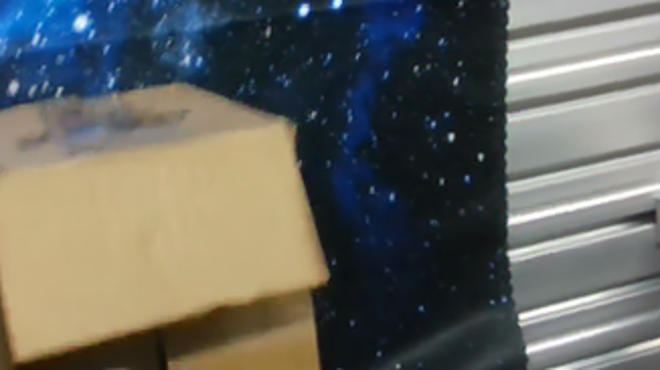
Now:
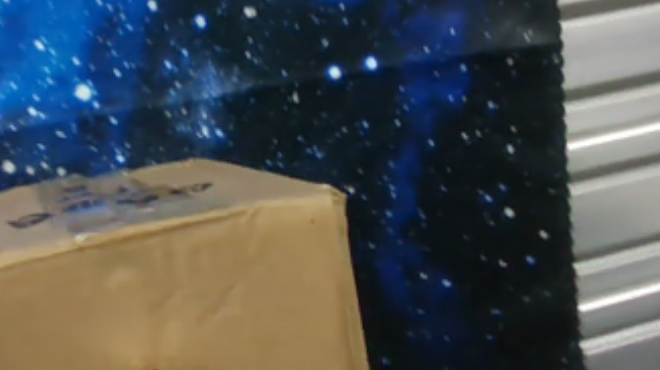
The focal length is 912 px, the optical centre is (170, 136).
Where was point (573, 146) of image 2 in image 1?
[513, 80]
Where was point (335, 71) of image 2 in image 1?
[304, 9]
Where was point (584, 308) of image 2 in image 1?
[512, 221]
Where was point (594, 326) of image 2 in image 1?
[520, 237]
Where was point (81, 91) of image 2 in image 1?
[80, 21]
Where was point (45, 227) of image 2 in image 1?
[46, 147]
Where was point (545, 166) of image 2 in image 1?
[486, 97]
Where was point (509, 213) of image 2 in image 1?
[450, 137]
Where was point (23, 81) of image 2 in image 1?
[29, 11]
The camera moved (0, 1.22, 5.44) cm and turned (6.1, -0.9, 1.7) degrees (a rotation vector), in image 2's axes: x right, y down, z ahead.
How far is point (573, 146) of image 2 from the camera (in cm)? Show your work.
Same point in image 1: (513, 80)
Lens distortion: small
With the camera's turn undone = (513, 80) rotated by (-6.1, 0.9, -1.7) degrees = (529, 167)
Shift in x = 529 - 573 = -44 px
Pixels from centre = 529 - 170 = 359 px
Depth = (focal length * move right - pixels from centre * move ahead) / shift = (912 * 0 - 359 * 5.44) / (-44) = (0 - 1952.96) / (-44) = -1952.96 / (-44) = 44.4 cm
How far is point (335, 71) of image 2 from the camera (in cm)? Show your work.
Same point in image 1: (304, 9)
Lens distortion: small
With the camera's turn undone = (304, 9) rotated by (-6.1, 0.9, -1.7) degrees = (315, 103)
Shift in y = 103 - 71 = 32 px
Pixels from centre = 103 - 136 = -33 px
Depth = (focal length * move down - pixels from centre * move ahead) / shift = (912 * 1.22 - (-33) * 5.44) / 32 = (1112.64 - (-179.52)) / 32 = 1292.16 / 32 = 40.4 cm
